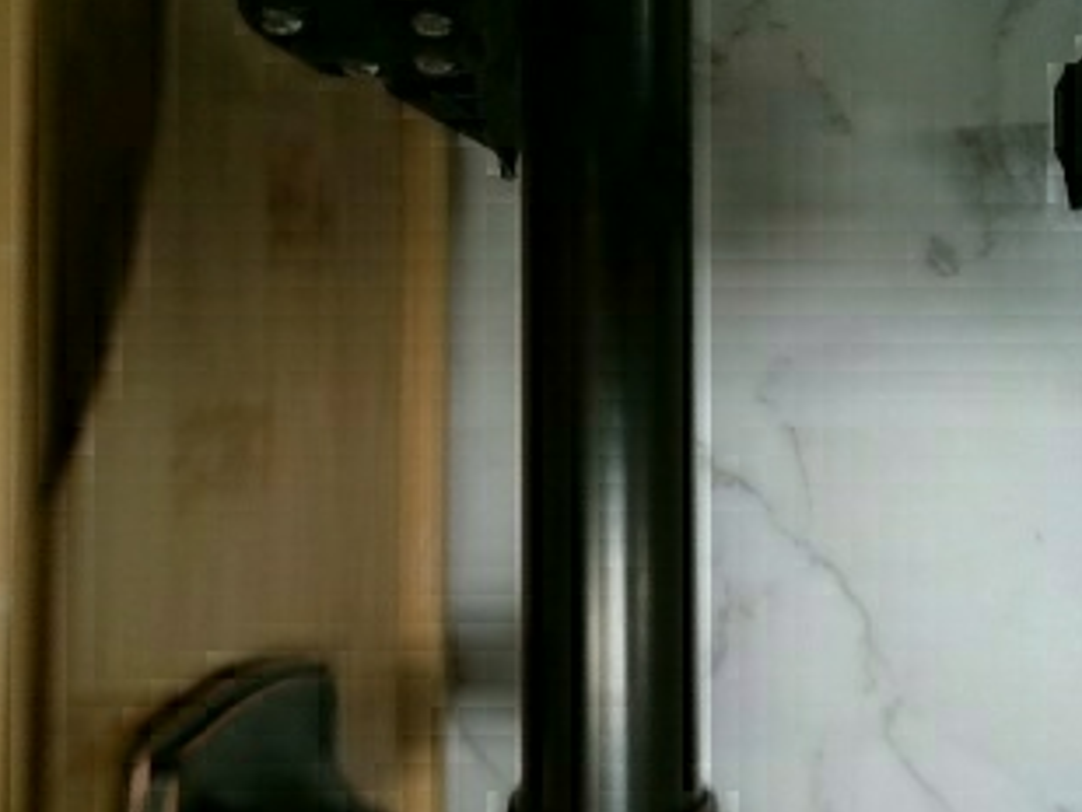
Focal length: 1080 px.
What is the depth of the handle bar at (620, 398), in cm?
12.4
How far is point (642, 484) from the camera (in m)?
0.12
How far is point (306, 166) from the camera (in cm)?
16.2
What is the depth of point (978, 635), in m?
0.20
